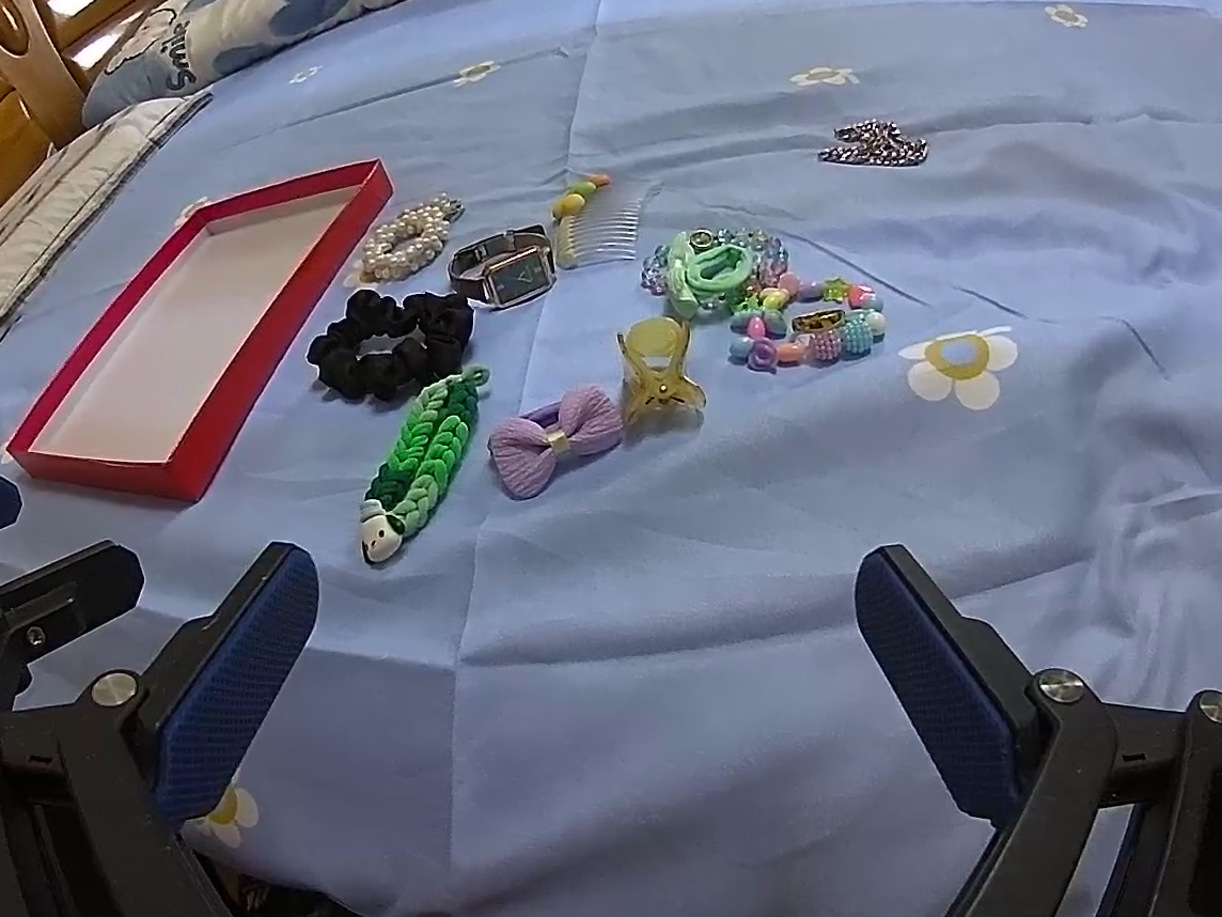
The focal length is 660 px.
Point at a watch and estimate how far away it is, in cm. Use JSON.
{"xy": [503, 269], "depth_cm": 32.9}
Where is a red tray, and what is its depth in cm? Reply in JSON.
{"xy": [146, 404], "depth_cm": 35.8}
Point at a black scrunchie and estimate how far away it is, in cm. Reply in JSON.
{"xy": [378, 375], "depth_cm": 29.6}
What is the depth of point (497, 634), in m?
0.198
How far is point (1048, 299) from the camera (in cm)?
24.0
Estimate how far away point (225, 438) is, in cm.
30.2
